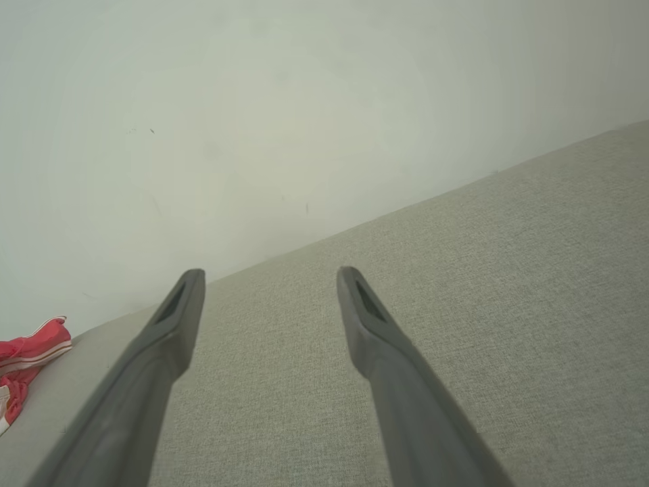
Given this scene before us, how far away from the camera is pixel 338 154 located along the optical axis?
1.904 feet

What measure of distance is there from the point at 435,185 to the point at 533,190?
243mm

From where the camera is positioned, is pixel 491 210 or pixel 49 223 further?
pixel 49 223

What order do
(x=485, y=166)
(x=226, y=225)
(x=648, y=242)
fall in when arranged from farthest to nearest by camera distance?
(x=226, y=225), (x=485, y=166), (x=648, y=242)

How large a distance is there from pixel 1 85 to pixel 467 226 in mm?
808

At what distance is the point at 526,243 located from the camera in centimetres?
28.9

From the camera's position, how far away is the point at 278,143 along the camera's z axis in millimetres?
573

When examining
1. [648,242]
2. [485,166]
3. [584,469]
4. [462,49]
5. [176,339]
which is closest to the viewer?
[176,339]

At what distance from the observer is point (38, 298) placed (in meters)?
0.748

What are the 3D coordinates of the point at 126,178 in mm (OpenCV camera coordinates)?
(-384, -129, 606)

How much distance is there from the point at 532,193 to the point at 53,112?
0.758 m

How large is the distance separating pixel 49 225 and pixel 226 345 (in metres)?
0.620

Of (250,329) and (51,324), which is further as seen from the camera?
(51,324)

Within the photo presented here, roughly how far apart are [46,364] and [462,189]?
2.401 feet

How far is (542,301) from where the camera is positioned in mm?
235

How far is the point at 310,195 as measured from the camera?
2.012 ft

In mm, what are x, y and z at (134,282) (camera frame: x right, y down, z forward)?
(-439, 89, 713)

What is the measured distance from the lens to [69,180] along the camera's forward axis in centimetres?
61.1

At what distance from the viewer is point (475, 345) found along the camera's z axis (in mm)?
225

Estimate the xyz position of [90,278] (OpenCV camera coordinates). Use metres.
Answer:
(-0.555, 0.080, 0.713)

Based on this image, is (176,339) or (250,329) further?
(250,329)

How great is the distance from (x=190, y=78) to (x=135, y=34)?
10.5 centimetres

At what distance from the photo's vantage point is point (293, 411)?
231 mm
